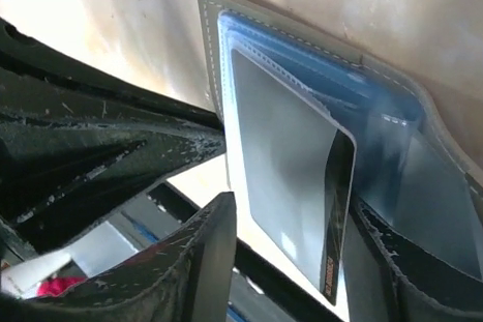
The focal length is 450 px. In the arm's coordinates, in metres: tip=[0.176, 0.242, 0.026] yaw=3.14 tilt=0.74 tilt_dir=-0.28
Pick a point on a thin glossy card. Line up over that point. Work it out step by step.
Thin glossy card: at (288, 161)
Spot straight below the gripper: (293, 194)
Error right in the image ≈ -0.003 m
Error up in the image ≈ 0.013 m
Image right, in the arm's axes = (cos(yaw), sin(yaw)) = (cos(3.14), sin(3.14)) = (-1.000, 0.002)
Image up, in the arm's axes = (-sin(yaw), cos(yaw)) = (-0.002, -1.000)
Move = error right × image right + error up × image up = -0.003 × (-1.000, 0.002) + 0.013 × (-0.002, -1.000) = (0.003, -0.013) m
New position = tip + move = (0.176, 0.242) + (0.003, -0.013) = (0.179, 0.229) m
Length of the move = √(0.003² + (-0.013)²) = 0.013 m
Lined up before the move (within 0.02 m)? 0.013 < 0.02, so yes
